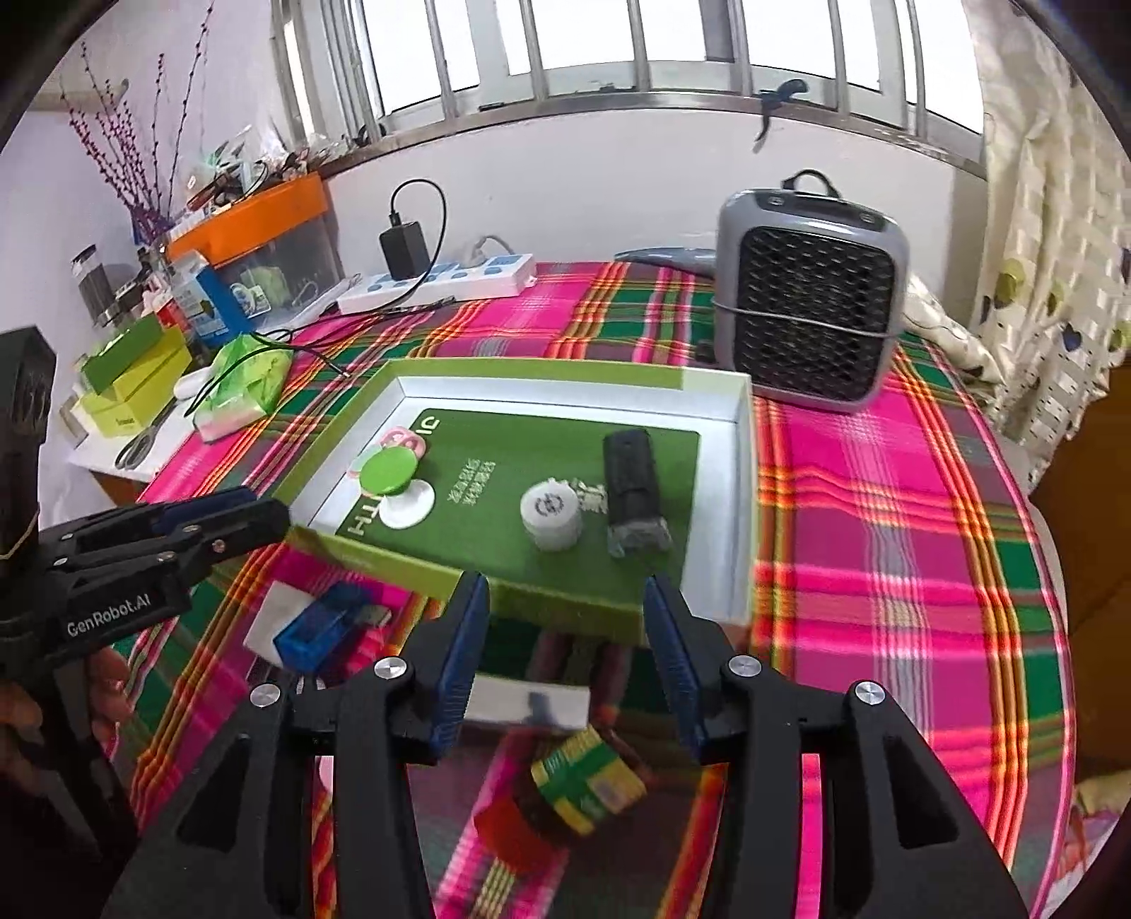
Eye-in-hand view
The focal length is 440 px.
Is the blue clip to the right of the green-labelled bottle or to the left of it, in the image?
Left
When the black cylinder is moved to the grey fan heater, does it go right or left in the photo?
Right
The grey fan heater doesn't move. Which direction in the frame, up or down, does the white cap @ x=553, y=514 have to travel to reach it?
Up
